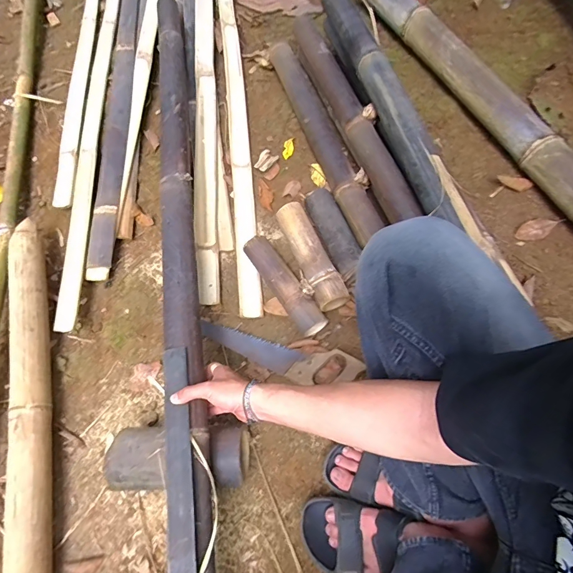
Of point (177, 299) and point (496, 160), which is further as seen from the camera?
point (496, 160)

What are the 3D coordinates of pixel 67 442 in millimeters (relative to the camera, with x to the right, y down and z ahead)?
(-408, 290, 693)

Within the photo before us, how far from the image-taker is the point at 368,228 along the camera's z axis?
79.4 cm

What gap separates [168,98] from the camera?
34.06 inches

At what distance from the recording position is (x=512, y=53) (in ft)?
3.205

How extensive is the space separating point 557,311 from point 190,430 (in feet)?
2.368

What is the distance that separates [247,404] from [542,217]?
30.01 inches

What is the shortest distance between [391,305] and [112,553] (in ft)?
2.046

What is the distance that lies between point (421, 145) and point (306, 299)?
365 mm

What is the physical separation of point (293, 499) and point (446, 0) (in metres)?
1.512

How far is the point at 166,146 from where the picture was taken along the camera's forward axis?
2.677 feet

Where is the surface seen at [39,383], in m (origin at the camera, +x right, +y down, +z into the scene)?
(-0.453, 0.178, 0.680)

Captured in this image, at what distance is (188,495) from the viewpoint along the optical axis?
1.596 ft

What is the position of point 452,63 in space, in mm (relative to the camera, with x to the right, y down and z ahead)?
(414, -555, 925)

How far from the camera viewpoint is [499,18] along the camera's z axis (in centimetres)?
107.1

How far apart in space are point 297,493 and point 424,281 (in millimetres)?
468

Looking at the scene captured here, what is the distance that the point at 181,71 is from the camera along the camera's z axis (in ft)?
3.087

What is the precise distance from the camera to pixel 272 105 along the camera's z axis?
106.0 cm

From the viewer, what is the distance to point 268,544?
60.4 cm

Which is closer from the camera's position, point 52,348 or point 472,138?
point 52,348

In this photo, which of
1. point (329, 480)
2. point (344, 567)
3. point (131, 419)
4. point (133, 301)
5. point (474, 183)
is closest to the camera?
point (344, 567)

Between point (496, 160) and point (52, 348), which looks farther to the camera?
point (496, 160)

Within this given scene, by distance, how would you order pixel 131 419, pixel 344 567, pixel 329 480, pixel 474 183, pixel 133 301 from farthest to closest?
pixel 474 183 → pixel 133 301 → pixel 131 419 → pixel 329 480 → pixel 344 567
